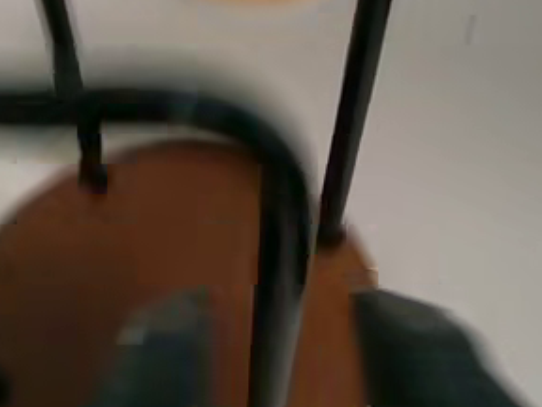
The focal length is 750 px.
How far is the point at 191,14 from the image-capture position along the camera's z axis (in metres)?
0.26

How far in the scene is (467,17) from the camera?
0.27 m

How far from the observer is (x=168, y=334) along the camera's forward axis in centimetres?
8.2

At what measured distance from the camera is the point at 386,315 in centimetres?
8.8

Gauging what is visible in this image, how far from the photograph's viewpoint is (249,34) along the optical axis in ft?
0.84
